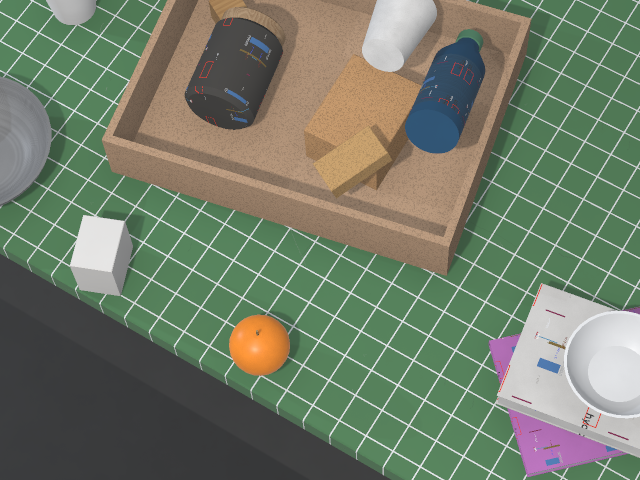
[request] For this image, determine the depth of the box at (101, 255).
(A) 100 centimetres (B) 177 centimetres
[reply] B
[request] For this image, determine the depth of the cup at (396, 31).
(A) 318 centimetres (B) 182 centimetres
[reply] B
[request] For this image, determine the depth of the point at (385, 170).
(A) 185 centimetres (B) 372 centimetres
[reply] A
[request] For this image, determine the depth of the bottle at (447, 95).
(A) 117 centimetres (B) 177 centimetres
[reply] B
[request] For this image, determine the depth of the jar at (236, 68).
(A) 273 centimetres (B) 184 centimetres
[reply] B
[request] For this image, determine the depth of the point at (352, 106).
(A) 101 centimetres (B) 56 centimetres (C) 332 centimetres (D) 184 centimetres
[reply] D
[request] Report the depth value at the point at (537, 391).
(A) 172 centimetres (B) 80 centimetres (C) 38 centimetres
[reply] A
[request] Find the depth of the point at (453, 378).
(A) 368 centimetres (B) 85 centimetres (C) 176 centimetres (D) 768 centimetres
[reply] C
